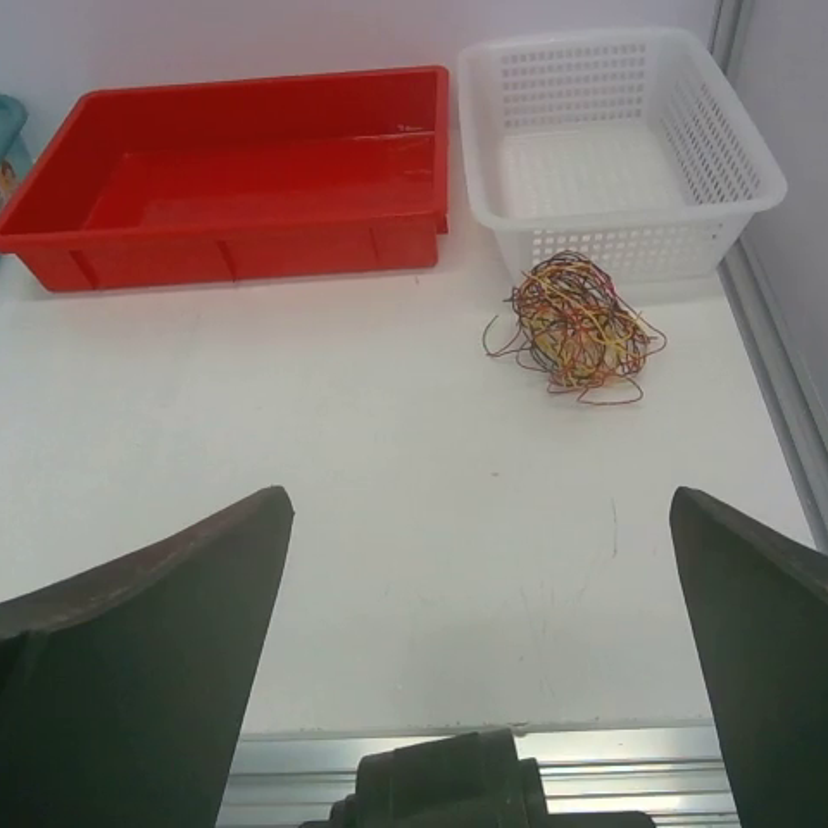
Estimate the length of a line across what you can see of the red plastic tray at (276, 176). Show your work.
Real size ≈ 43.2 cm
Opposite edges: (16, 195), (445, 165)
Size in pixels = sqrt((445 - 16)^2 + (195 - 165)^2) = 430 px
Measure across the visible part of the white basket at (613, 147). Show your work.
Real size ≈ 27.2 cm
Opposite edges: (467, 173), (762, 142)
Size in pixels = sqrt((762 - 467)^2 + (173 - 142)^2) = 297 px
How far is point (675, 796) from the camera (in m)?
0.382
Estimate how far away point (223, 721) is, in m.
0.111
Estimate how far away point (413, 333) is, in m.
0.630
